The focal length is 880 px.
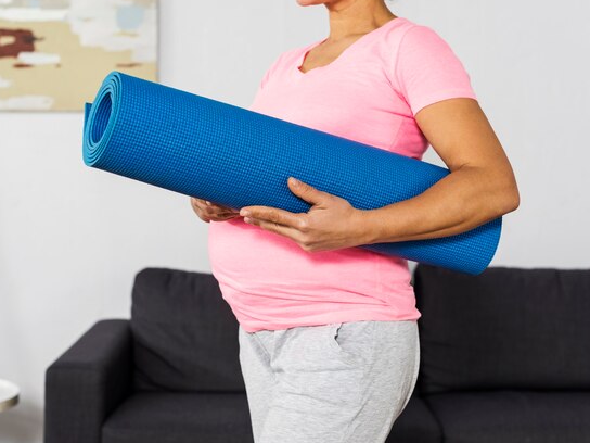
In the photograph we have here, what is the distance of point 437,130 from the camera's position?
1149mm

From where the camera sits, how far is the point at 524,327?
9.28 feet

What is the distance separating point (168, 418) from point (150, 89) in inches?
60.6

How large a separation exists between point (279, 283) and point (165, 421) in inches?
52.4

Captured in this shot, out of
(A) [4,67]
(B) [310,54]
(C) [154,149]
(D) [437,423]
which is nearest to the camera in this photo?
(C) [154,149]

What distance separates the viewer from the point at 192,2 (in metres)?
3.07

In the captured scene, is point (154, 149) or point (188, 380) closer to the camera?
point (154, 149)

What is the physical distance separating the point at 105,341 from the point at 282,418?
5.29ft

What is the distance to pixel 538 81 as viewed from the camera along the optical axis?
3137 millimetres

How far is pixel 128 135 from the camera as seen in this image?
1.07 m

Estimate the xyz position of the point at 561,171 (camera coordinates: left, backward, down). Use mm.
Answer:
(-948, -3159, -180)

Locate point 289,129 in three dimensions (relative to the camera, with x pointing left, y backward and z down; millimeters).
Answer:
(8, -1139, -118)

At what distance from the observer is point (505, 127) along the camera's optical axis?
3.13m

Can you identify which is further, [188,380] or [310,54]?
[188,380]

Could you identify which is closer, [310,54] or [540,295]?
[310,54]

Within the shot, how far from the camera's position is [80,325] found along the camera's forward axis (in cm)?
315

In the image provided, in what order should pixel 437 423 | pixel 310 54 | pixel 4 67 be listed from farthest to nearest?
pixel 4 67 > pixel 437 423 > pixel 310 54

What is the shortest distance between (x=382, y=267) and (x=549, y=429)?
1433 mm

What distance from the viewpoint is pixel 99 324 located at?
9.57 feet

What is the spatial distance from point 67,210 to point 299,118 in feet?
6.60

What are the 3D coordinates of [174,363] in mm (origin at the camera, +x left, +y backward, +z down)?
(384, -2798, 449)

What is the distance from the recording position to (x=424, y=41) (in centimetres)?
118

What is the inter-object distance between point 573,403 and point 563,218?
2.59 ft
